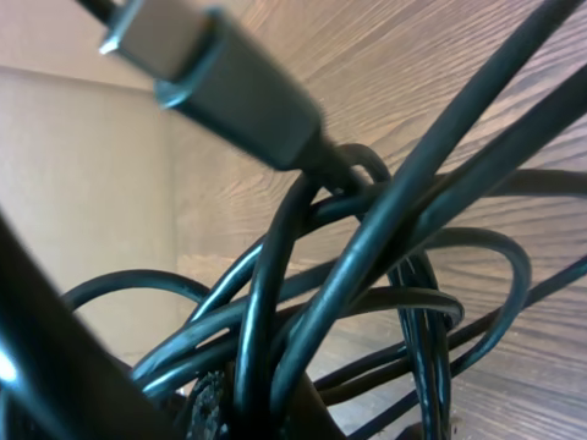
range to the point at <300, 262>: 47.6 cm
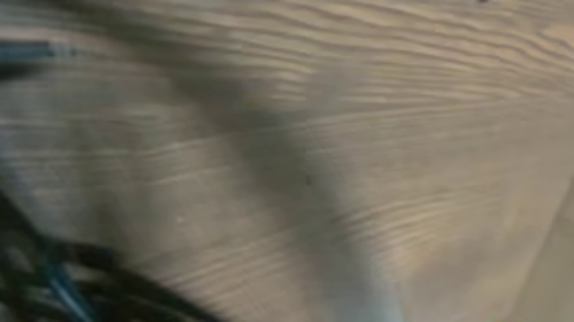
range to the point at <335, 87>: 43.9 cm
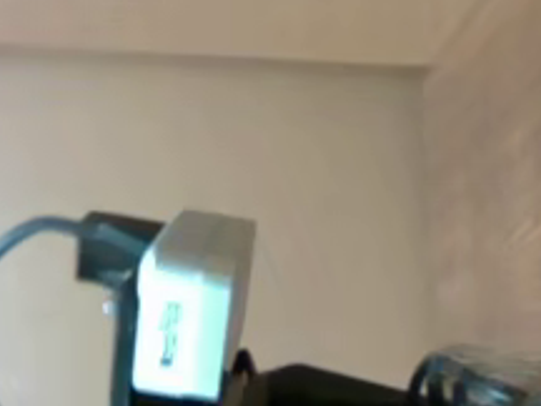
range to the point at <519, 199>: 73.4 cm
